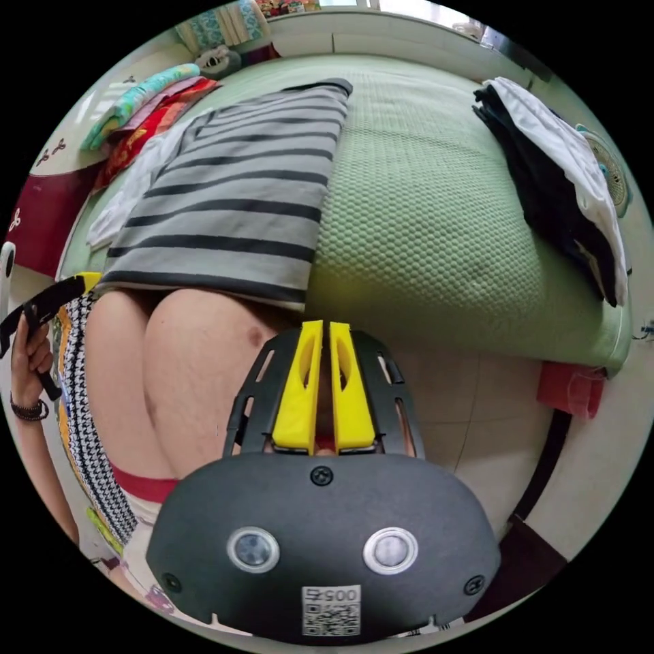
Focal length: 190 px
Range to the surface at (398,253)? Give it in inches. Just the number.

5.9

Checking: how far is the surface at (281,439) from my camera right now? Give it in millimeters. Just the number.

61

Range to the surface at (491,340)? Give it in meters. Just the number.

0.180

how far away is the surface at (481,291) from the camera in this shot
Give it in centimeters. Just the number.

14.8

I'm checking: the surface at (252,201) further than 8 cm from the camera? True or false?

true

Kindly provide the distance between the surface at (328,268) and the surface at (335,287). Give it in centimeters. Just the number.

1.8

